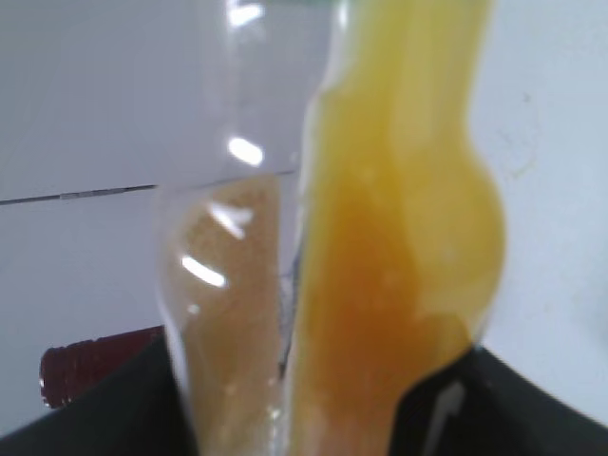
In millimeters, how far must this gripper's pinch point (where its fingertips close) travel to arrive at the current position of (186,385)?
37

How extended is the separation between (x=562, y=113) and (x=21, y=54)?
1.107 feet

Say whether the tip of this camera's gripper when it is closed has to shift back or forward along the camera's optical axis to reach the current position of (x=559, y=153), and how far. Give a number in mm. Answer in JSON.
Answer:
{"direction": "forward", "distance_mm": 82}

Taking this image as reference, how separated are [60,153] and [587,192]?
1.086ft

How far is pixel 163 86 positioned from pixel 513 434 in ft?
1.101

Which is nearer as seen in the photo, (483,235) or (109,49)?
(483,235)

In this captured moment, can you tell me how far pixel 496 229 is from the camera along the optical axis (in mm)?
243

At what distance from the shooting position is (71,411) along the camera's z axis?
0.236 feet

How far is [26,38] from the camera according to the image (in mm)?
323

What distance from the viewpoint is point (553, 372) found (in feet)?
0.704

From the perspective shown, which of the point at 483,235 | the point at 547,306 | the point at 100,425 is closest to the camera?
the point at 100,425

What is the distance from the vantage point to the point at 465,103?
254 millimetres

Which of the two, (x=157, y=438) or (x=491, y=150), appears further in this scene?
(x=491, y=150)

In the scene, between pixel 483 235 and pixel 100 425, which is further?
pixel 483 235

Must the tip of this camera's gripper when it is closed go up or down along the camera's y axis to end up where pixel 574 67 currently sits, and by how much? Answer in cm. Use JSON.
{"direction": "up", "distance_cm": 9.2}

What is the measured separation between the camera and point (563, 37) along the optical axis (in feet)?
0.639

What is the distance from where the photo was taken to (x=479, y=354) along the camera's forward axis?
0.092 m

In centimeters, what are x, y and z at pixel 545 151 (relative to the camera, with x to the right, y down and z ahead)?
(10.6, -2.8, 20.9)

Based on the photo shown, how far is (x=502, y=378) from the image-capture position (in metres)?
0.083

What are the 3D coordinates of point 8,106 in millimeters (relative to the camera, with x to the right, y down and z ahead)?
(-211, -76, 333)

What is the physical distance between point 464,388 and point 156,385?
5.4 centimetres

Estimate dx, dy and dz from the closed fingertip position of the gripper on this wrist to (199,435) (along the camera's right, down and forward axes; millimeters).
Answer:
(-26, 16, -17)

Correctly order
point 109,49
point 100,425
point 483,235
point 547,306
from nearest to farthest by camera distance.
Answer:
point 100,425 → point 547,306 → point 483,235 → point 109,49

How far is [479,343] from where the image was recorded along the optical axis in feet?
0.859

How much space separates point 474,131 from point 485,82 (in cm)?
2.6

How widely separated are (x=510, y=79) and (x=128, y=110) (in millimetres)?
257

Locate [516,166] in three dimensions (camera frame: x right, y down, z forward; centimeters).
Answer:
(10.1, -2.3, 22.7)
